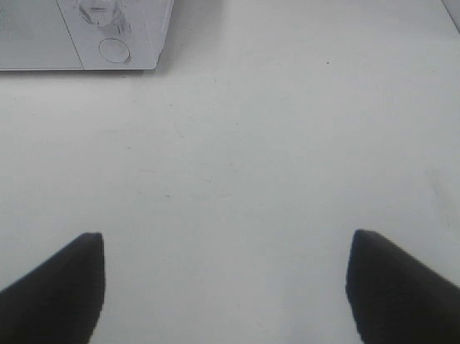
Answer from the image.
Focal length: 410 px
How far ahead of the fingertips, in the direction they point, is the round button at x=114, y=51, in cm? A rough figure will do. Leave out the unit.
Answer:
41
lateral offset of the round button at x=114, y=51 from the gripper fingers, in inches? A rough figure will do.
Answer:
left by 5
